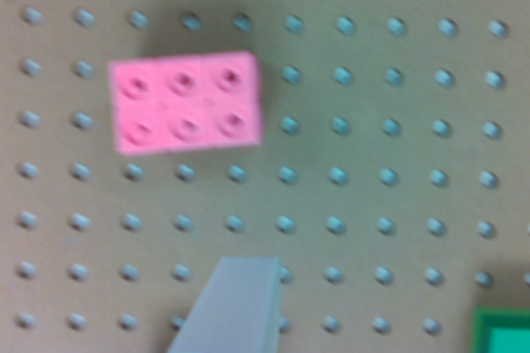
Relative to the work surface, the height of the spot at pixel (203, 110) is 1.5 inches.
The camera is 11.5 inches above the work surface.
